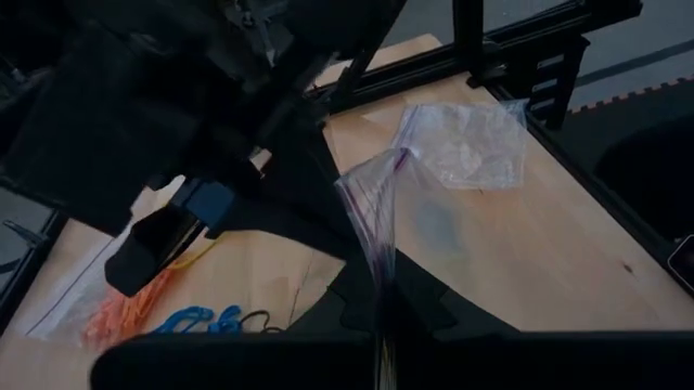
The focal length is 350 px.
the spot at (531, 102) z distance from camera - 64 cm
the spot at (71, 297) z distance from camera - 44 cm
the spot at (47, 241) z distance from camera - 53 cm
the spot at (407, 82) z distance from camera - 58 cm
